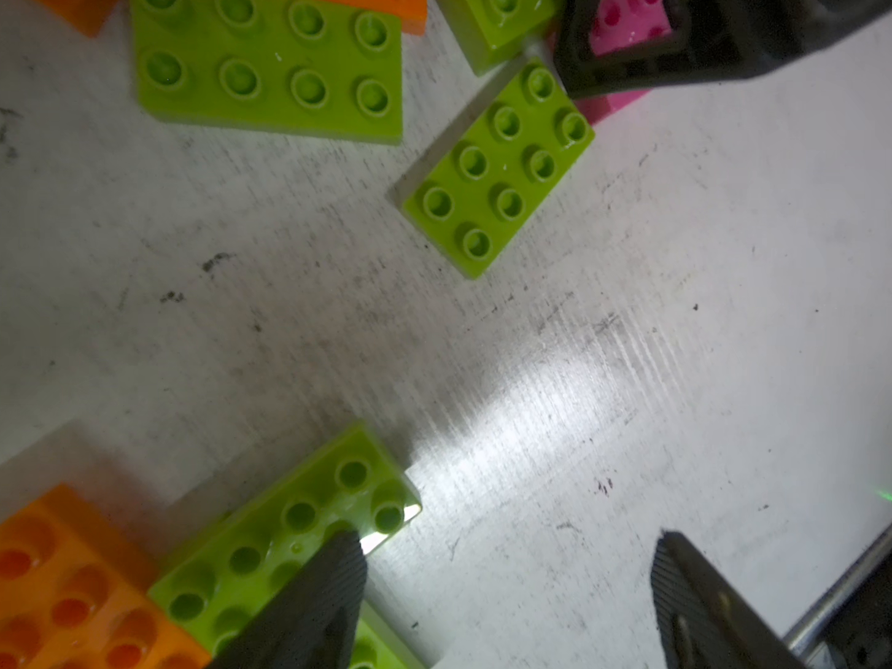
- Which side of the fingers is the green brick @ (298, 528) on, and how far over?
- left: 5.7 cm
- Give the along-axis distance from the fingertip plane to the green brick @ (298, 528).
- 1.3 cm
